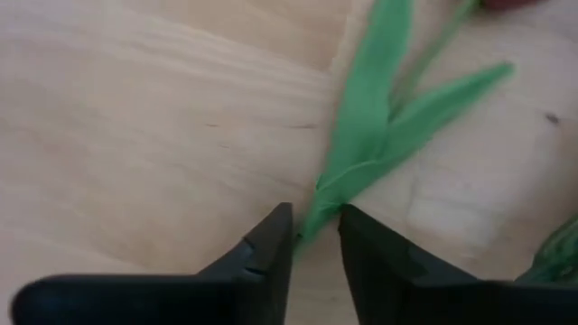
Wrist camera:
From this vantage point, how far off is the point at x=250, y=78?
about 11.0 cm
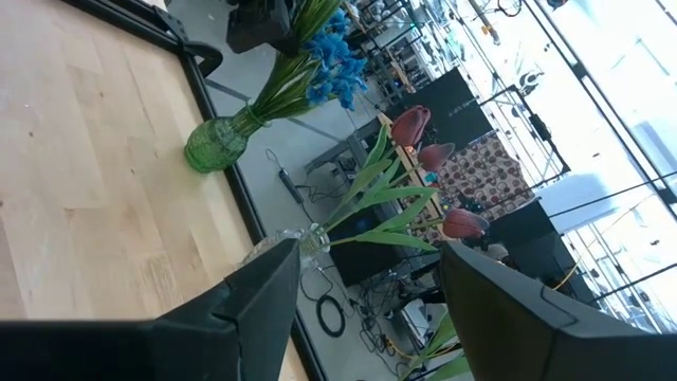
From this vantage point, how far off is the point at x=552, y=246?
about 256.0 cm
